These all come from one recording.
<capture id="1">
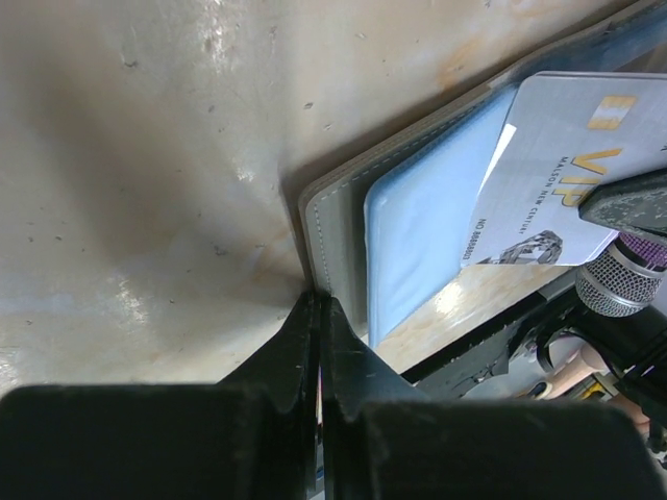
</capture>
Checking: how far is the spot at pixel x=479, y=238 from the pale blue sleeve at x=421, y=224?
4.3 cm.
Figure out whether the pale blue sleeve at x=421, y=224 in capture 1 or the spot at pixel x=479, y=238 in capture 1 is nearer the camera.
The pale blue sleeve at x=421, y=224 in capture 1.
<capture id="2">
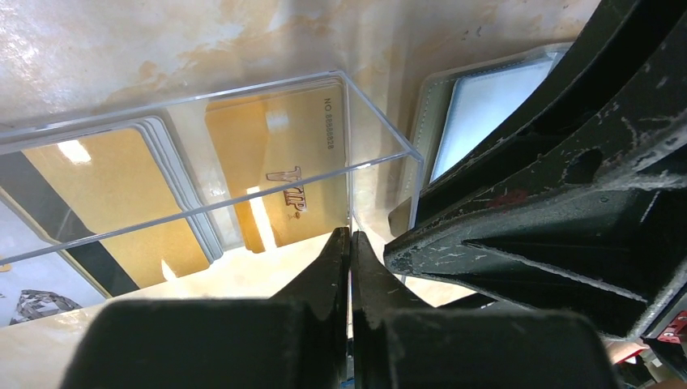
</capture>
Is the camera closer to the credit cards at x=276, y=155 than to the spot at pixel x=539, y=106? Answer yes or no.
No.
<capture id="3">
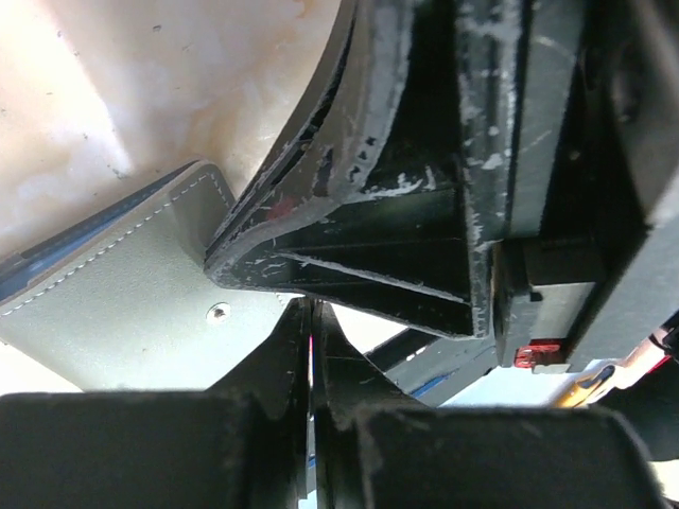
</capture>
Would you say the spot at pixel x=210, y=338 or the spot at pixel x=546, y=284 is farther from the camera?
The spot at pixel x=210, y=338.
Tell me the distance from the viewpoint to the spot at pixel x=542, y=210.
6.4 cm.
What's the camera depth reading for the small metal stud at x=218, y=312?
15.6 cm.
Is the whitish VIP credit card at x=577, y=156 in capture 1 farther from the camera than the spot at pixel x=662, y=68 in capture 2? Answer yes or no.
Yes.
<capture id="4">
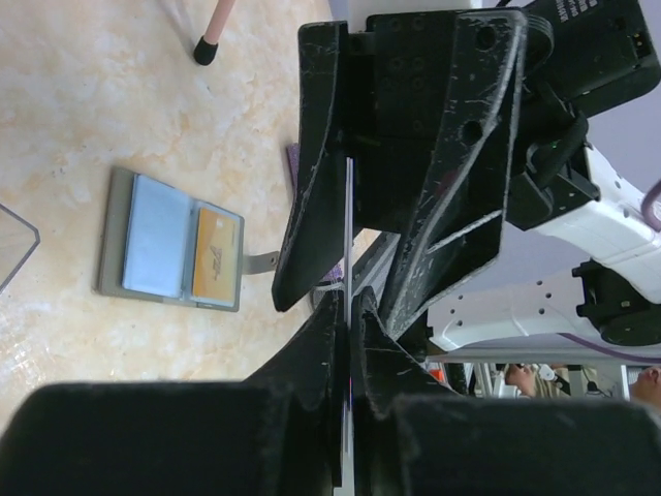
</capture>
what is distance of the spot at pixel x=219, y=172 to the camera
47.5 cm.
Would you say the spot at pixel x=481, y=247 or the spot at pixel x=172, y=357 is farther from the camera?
The spot at pixel x=172, y=357.
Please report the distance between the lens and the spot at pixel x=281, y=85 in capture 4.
59.6 cm.
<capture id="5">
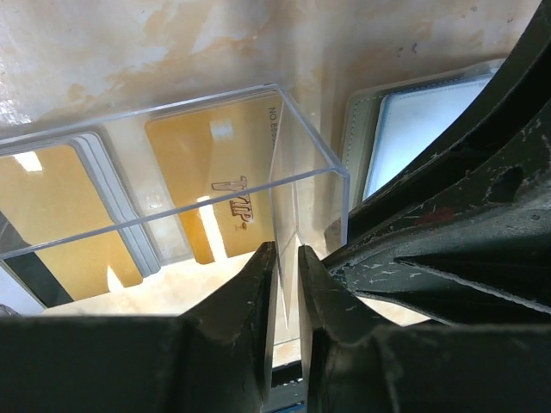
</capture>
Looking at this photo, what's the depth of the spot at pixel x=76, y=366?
3.1 cm.
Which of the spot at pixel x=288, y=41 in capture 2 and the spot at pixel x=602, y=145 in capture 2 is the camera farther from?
The spot at pixel x=288, y=41 in capture 2.
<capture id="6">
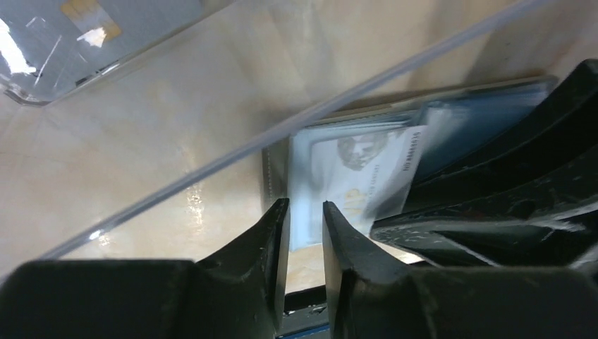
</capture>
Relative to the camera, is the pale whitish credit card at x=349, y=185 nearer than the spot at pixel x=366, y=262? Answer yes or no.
No.
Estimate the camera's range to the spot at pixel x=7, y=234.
12.4 cm.
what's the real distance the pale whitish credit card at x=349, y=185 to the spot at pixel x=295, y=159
3.5 cm.
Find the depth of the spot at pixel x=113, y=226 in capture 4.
35.6 cm.
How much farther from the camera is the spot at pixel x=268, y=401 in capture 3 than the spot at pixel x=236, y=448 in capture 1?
4.0 cm.
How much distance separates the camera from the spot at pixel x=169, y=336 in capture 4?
39.7 cm.
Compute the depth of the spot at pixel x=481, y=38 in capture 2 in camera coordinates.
15.8 cm.
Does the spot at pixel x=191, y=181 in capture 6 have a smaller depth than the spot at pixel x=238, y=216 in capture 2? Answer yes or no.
Yes.
